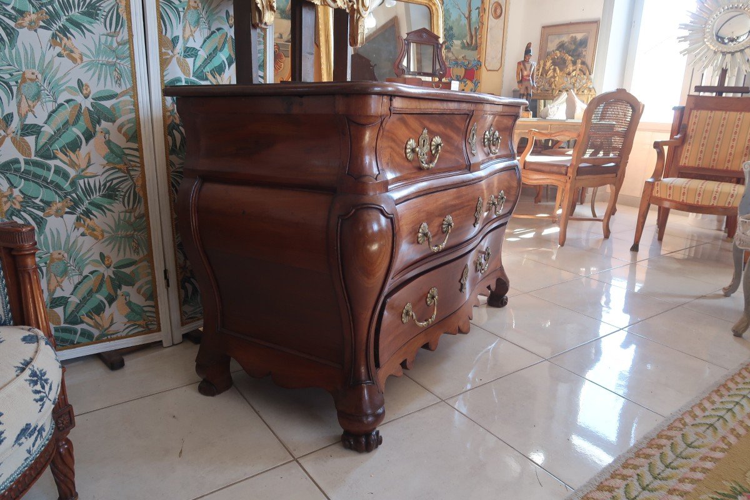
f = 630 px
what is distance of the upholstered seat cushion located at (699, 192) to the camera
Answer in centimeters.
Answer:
343.0 cm
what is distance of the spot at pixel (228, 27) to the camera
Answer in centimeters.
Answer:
209.8 cm
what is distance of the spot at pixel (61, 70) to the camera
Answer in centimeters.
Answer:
180.0 cm
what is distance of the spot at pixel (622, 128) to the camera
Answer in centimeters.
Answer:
385.8 cm
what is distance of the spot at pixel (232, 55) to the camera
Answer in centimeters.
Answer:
212.3 cm
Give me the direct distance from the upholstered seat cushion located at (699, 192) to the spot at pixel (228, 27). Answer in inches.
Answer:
104.9 in
